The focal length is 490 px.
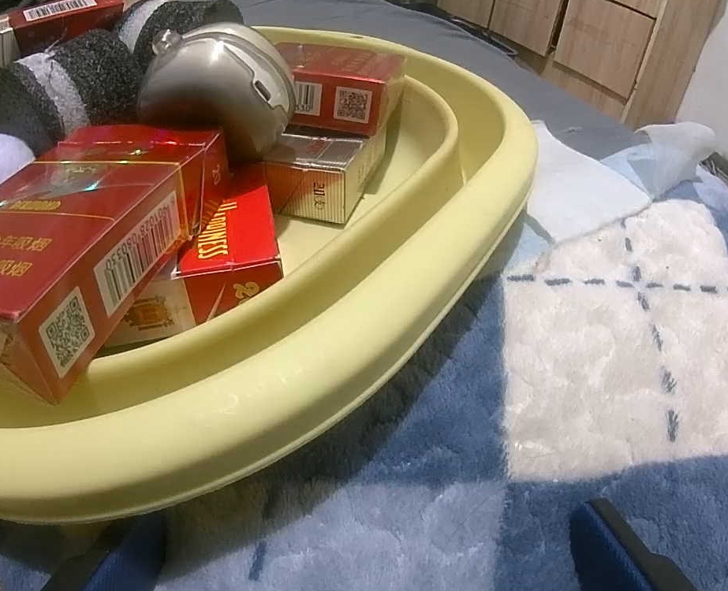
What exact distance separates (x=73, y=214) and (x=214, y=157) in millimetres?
52

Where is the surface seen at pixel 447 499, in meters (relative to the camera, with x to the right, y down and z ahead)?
(0.020, 0.049, 0.112)

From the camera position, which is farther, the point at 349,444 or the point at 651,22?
the point at 651,22

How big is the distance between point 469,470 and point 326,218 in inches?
4.24

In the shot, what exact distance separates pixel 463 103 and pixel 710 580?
217 millimetres

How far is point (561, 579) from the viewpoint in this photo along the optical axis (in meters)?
0.10

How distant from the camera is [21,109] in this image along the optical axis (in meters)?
0.15

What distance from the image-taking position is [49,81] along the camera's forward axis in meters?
0.15

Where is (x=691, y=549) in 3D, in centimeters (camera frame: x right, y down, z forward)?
(8.7, 6.4, 9.6)

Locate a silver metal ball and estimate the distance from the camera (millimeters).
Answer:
(218, 79), 148 millimeters

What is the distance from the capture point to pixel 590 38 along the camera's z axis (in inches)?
58.29

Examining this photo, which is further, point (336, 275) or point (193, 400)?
point (336, 275)

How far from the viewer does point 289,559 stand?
0.10 metres

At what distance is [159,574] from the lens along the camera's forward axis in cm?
9.6

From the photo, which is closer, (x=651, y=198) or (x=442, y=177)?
(x=442, y=177)

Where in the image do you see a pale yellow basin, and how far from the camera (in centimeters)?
[235,411], 8.6 centimeters

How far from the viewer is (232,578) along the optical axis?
3.80 inches

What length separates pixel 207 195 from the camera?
14.6 cm

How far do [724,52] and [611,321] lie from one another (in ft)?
6.64
